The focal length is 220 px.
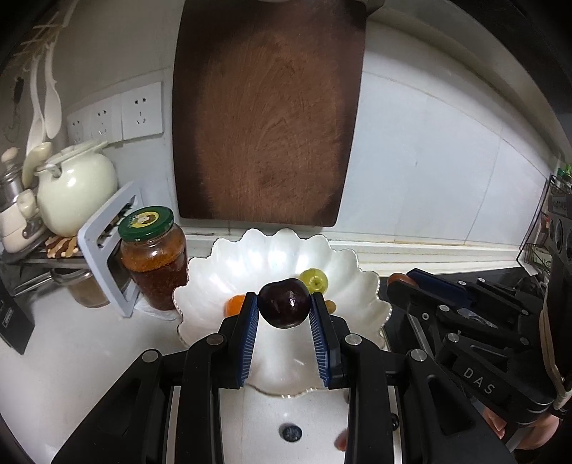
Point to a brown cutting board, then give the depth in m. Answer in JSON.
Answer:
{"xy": [266, 114], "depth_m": 0.262}

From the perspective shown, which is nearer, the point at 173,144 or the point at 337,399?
the point at 337,399

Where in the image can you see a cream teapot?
[73, 191]

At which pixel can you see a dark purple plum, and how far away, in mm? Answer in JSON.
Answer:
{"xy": [284, 308], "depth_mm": 106}

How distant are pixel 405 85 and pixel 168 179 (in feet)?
1.425

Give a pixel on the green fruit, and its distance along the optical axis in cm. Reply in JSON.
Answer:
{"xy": [314, 279], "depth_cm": 32.0}

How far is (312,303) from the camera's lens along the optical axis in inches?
4.35

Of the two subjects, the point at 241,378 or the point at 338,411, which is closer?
the point at 241,378

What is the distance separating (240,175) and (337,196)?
5.97 inches

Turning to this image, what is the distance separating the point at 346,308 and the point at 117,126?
1.617 ft

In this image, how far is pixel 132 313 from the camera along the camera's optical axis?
284mm

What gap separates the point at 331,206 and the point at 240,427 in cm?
33.6

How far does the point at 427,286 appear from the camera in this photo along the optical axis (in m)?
0.139

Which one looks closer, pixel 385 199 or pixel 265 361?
pixel 265 361

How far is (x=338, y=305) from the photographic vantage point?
0.330 m

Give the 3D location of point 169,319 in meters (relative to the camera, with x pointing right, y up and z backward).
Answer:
(-0.173, -0.118, -0.289)

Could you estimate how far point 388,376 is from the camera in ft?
0.202

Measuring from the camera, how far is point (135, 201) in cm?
31.6

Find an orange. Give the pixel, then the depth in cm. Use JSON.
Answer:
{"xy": [234, 304], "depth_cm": 28.1}

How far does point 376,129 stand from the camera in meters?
0.299

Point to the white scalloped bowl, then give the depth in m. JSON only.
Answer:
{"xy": [361, 286], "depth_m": 0.320}

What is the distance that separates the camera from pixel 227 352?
2.94 inches

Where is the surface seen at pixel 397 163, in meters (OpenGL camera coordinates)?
(0.200, 0.139, -0.332)
